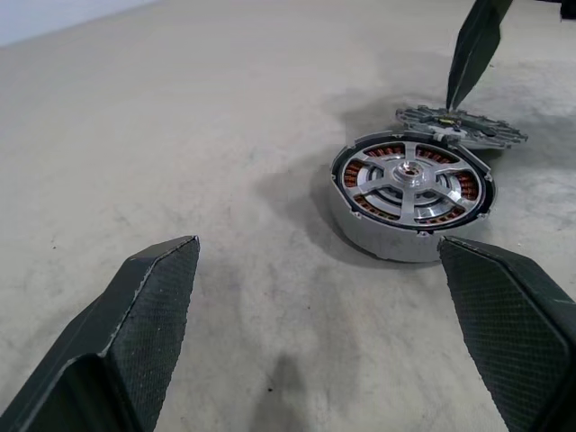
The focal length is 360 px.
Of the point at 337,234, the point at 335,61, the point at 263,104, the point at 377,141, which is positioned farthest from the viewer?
the point at 335,61

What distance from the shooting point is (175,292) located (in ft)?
0.285

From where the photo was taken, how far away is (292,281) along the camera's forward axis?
0.194m

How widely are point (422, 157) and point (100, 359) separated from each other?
21.1 centimetres

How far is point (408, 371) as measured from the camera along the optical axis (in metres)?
0.157

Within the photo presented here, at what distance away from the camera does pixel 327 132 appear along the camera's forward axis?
294 mm

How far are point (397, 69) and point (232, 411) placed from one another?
1.174 ft

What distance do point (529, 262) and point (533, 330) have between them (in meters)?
0.018

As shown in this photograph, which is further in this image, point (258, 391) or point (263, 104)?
point (263, 104)

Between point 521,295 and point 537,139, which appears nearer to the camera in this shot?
point 521,295

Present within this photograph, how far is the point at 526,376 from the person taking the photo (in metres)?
0.067

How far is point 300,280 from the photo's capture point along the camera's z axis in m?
0.194

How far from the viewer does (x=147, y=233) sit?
225 mm

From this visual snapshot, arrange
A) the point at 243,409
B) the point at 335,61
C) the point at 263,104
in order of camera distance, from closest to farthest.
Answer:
the point at 243,409 → the point at 263,104 → the point at 335,61

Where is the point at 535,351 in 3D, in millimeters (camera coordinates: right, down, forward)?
(45, 25, 64)

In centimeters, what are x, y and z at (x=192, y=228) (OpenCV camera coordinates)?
(-6.1, 0.7, 22.6)

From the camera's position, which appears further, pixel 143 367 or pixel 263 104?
pixel 263 104

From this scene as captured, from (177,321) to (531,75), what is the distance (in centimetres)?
42.0

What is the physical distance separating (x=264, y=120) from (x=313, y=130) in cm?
4.8

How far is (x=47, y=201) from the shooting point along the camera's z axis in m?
0.251

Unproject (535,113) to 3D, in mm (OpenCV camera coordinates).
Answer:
(214, -90, 304)

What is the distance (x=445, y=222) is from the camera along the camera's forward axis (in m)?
0.185

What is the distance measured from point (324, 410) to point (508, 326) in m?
0.100
